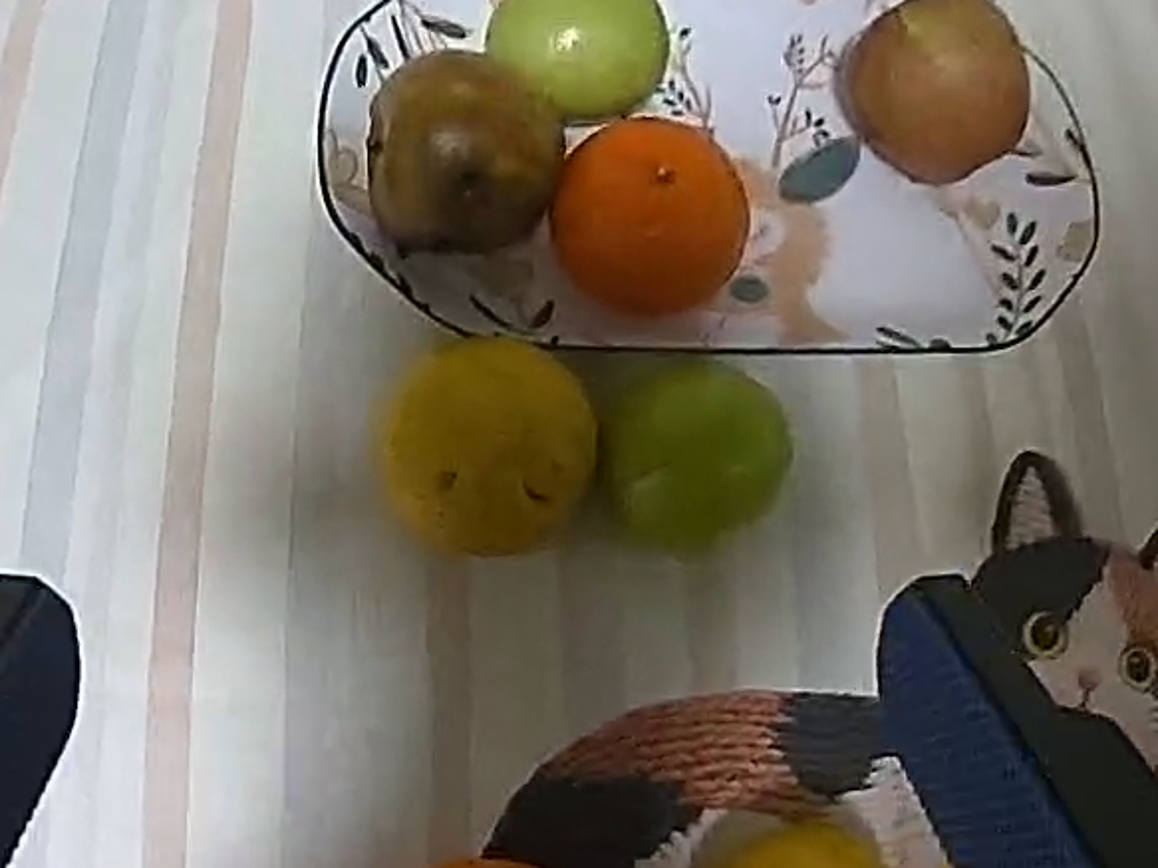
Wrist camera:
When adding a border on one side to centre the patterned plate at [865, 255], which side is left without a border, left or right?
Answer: left
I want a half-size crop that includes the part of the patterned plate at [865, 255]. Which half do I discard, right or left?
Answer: left
